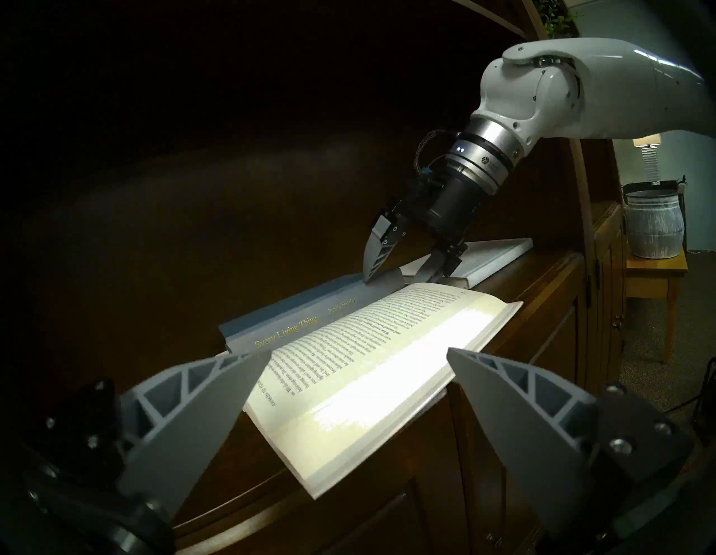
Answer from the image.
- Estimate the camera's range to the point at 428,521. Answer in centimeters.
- Maybe 23.3 centimeters.
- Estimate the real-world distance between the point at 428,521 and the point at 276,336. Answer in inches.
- Somewhere around 9.7 inches.
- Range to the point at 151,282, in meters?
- Estimated at 0.352 meters.
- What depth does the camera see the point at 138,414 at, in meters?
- Its depth is about 0.062 meters.
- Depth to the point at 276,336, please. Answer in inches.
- About 11.4 inches from the camera.
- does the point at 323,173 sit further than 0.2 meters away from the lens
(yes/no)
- Yes
